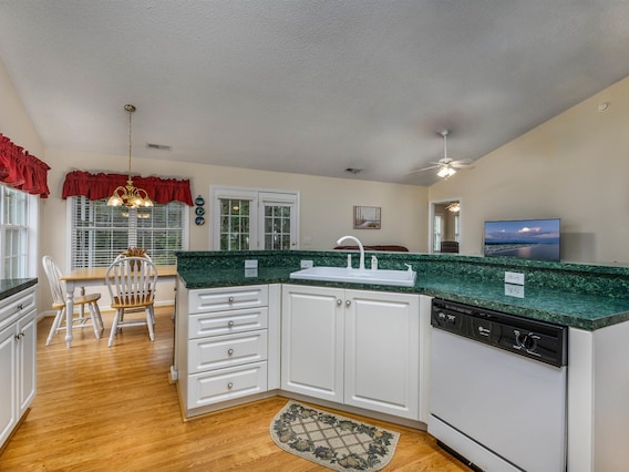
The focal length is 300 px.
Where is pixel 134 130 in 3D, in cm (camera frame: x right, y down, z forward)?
(-239, -140, 391)

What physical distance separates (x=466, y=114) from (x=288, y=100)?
2.58 metres

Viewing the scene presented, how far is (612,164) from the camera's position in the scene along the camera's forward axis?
430 cm

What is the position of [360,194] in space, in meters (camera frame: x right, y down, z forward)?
(0.98, -0.90, 6.59)

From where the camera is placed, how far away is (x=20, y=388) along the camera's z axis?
5.54 ft

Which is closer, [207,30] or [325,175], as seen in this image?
[207,30]

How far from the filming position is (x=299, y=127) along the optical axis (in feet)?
14.3

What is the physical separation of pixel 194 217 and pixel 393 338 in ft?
13.5

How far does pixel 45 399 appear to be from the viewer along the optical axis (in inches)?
81.5

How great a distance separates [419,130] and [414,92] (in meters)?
0.98

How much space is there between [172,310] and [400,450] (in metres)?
3.94

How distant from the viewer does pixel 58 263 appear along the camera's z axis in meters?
4.20

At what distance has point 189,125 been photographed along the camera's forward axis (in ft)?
13.0

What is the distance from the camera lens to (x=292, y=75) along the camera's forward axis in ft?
10.8

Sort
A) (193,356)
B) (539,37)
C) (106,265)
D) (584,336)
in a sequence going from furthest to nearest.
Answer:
(106,265)
(539,37)
(193,356)
(584,336)

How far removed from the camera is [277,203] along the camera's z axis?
18.8 ft

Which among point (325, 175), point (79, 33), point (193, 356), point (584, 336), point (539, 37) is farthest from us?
point (325, 175)

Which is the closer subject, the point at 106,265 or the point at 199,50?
the point at 199,50

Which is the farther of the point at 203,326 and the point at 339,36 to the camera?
the point at 339,36

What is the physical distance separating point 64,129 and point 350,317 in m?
4.34

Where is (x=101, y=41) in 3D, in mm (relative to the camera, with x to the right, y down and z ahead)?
(-1887, -1718, 2598)

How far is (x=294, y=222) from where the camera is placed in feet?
19.3

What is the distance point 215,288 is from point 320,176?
14.9 feet
